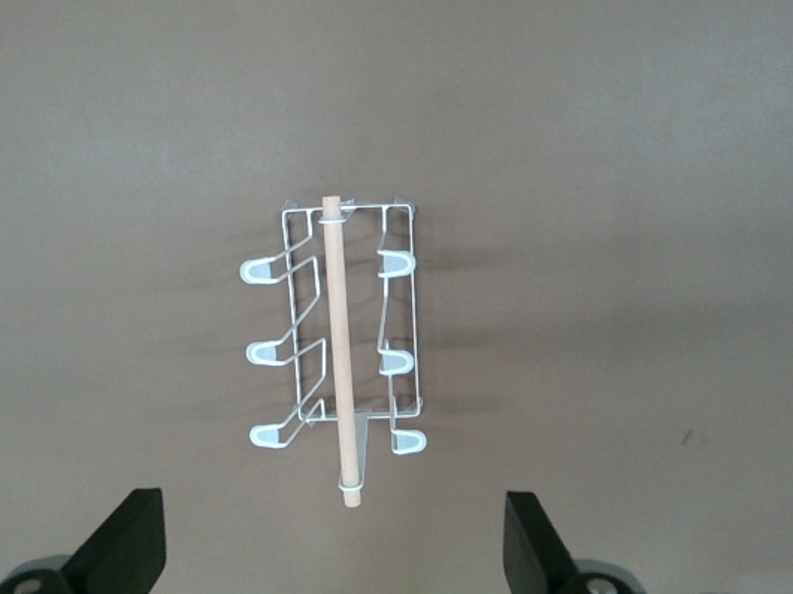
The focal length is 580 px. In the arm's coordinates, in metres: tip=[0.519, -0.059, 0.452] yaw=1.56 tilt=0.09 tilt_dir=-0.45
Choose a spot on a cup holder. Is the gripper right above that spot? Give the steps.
Cup holder: at (335, 346)
Where the gripper would land: (376, 295)
Offset right in the picture ≈ -0.028 m
Offset up in the picture ≈ -0.013 m
Picture right, in the arm's axes = (cos(yaw), sin(yaw)) = (cos(1.56), sin(1.56)) = (0.011, 1.000)
Picture up, in the arm's axes = (-sin(yaw), cos(yaw)) = (-1.000, 0.011)
Move = offset right · picture right + offset up · picture up = -0.028 · (0.011, 1.000) + (-0.013) · (-1.000, 0.011) = (0.013, -0.028) m
Target = tip + move = (0.519, -0.059) + (0.013, -0.028) = (0.532, -0.087) m
Length of the move = √(0.013² + (-0.028)²) = 0.031 m
Lined up (within 0.02 m)? 0.031 ≥ 0.02, so no
